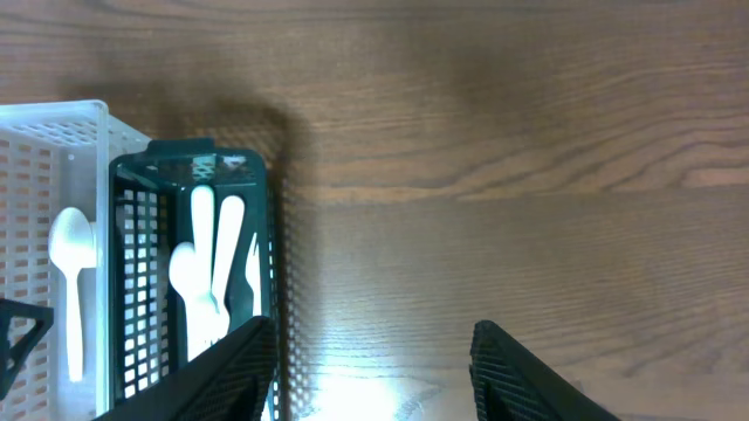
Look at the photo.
The left/right gap between the gripper fingers and the black basket @ 155,176 measures 190 mm to the left.
The left/right gap between the gripper fingers and the spoon @ 71,234 measures 297 mm to the left.
The remaining forward travel before the fingers are even with the spoon @ 71,234 is 253 mm.
